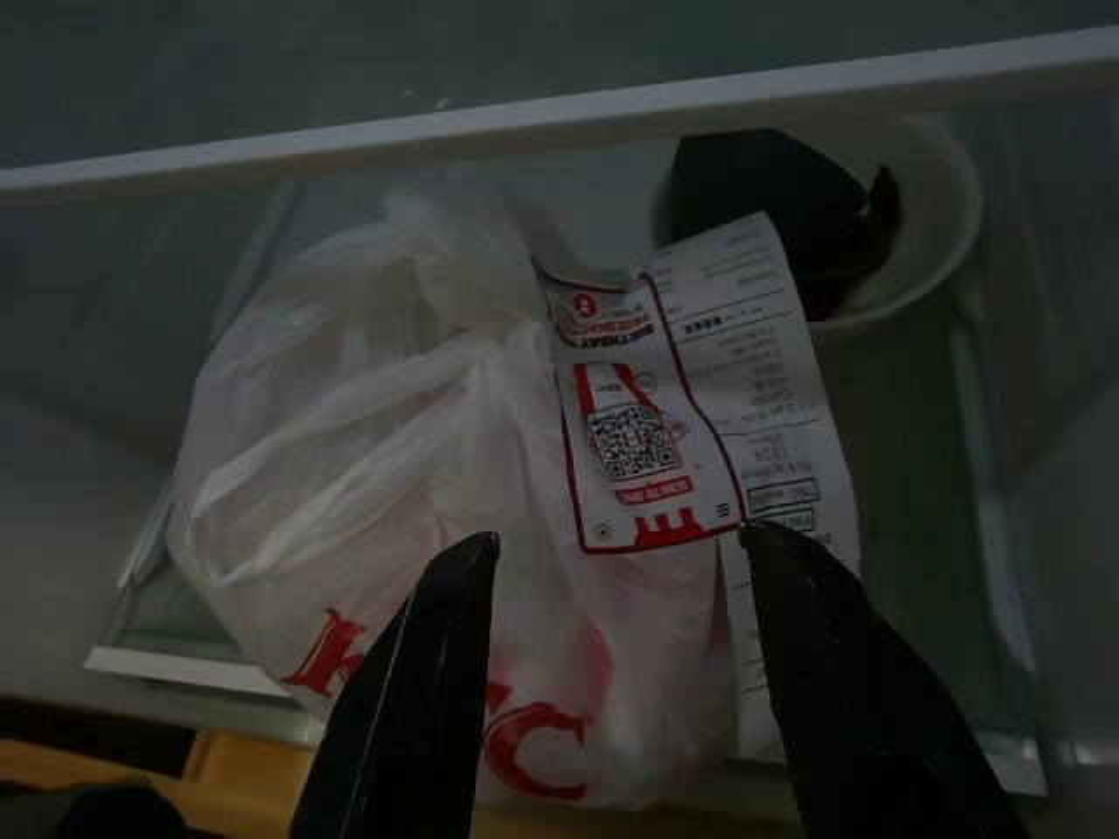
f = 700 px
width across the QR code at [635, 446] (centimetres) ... 2.5
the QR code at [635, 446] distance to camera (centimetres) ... 23.2
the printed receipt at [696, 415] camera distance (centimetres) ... 24.3
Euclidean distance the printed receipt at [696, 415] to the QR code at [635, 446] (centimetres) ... 2.7
